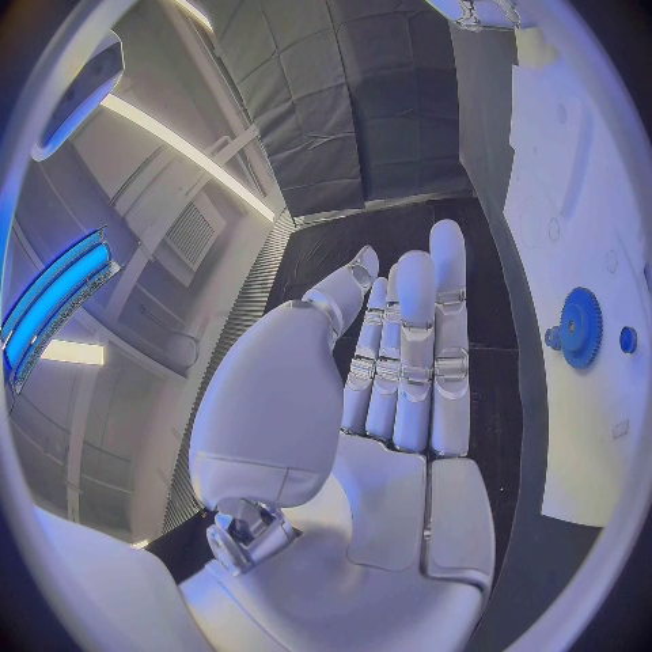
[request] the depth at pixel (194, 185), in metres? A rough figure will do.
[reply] The range from the camera to pixel (194, 185) is 1.27m.
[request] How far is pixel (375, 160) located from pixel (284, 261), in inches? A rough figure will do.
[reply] The real-world distance between pixel (375, 160) and pixel (284, 261) is approximately 33in.
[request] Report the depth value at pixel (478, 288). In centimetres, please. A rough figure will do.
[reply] In camera coordinates, pixel (478, 288) has a depth of 65cm.
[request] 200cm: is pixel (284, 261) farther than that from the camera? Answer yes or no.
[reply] No.
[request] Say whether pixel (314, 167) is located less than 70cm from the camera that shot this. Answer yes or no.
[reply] No.
